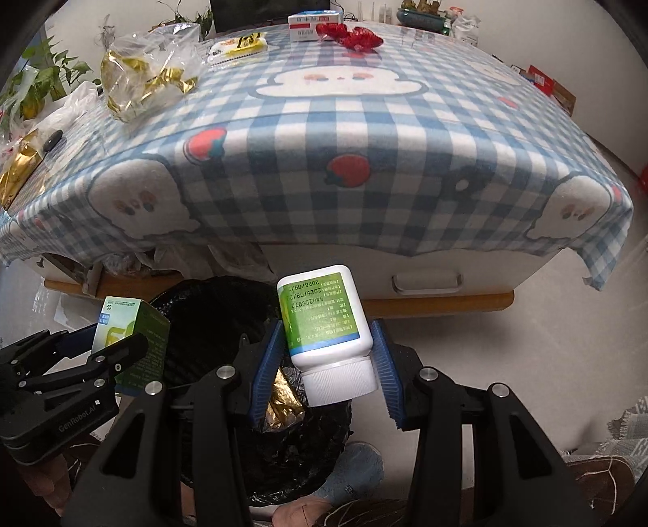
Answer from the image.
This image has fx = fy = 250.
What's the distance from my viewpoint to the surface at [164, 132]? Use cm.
12 centimetres
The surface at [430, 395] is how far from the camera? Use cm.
7 centimetres
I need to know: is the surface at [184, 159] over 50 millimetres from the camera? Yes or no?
yes
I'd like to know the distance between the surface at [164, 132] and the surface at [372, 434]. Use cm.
56 centimetres
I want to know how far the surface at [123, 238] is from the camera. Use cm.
17 centimetres
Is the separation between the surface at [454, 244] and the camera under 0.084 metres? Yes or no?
no
